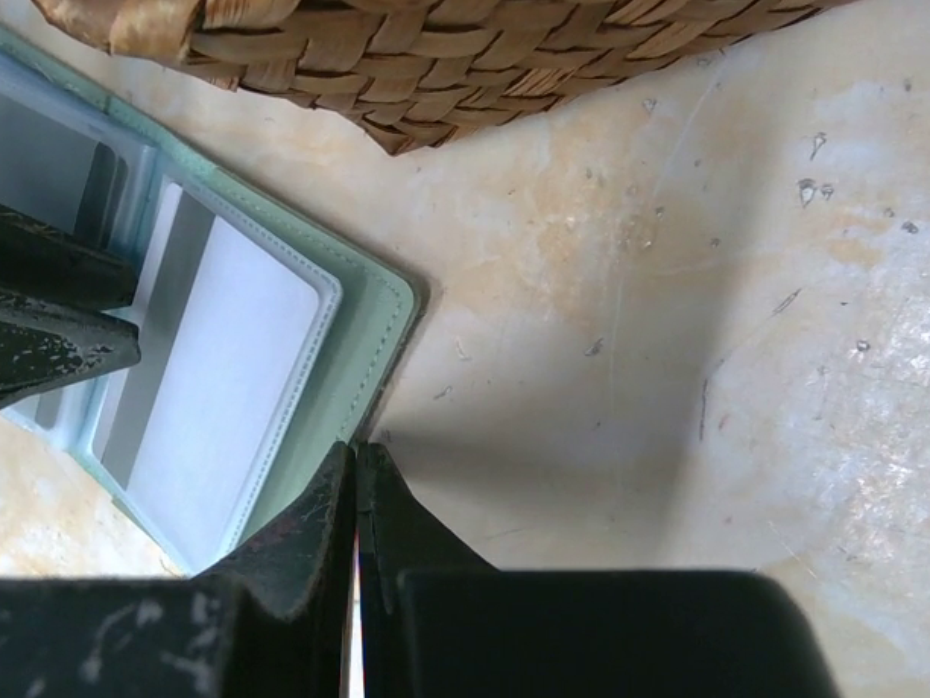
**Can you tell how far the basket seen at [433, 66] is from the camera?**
8.5 cm

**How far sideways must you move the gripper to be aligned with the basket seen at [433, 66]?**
1.1 cm right

